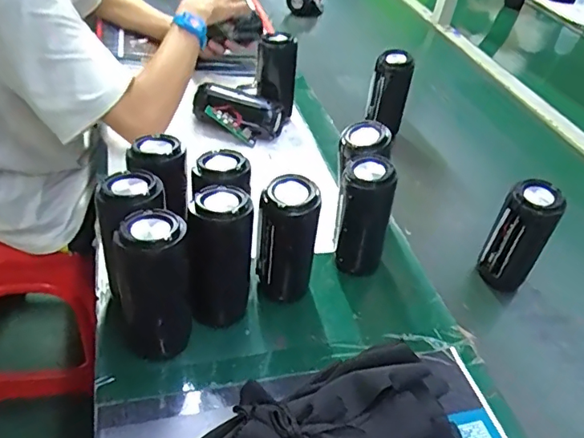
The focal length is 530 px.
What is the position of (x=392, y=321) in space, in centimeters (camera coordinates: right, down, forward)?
(12.0, 12.2, 63.3)

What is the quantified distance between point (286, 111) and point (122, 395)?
1.646 ft

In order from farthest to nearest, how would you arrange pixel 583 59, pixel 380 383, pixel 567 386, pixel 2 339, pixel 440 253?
pixel 583 59 → pixel 2 339 → pixel 440 253 → pixel 567 386 → pixel 380 383

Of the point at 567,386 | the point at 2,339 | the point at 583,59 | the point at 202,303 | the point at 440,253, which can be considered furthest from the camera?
the point at 583,59

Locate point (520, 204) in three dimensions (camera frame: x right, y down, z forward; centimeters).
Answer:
(26.1, -1.6, 60.4)

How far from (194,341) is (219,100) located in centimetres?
38.4

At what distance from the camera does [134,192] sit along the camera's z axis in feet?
1.593

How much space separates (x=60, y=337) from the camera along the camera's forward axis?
1281 millimetres

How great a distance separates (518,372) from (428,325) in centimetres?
10.6

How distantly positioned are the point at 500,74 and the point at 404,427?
3.259 ft

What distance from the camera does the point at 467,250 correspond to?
881 millimetres

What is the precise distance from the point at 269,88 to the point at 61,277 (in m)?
0.496

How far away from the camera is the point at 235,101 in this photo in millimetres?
796

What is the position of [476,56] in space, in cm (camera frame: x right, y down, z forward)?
(43.0, -37.8, 123.0)

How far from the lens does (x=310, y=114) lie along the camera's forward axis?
0.879m

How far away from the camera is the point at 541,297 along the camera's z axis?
0.666m

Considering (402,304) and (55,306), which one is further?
(55,306)

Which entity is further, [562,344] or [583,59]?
[583,59]

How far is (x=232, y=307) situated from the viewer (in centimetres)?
55.5

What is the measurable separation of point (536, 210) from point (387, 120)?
1.120 feet

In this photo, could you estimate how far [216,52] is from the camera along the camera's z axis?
91.3 centimetres

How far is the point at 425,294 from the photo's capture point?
0.620 metres

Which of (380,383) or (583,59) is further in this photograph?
(583,59)
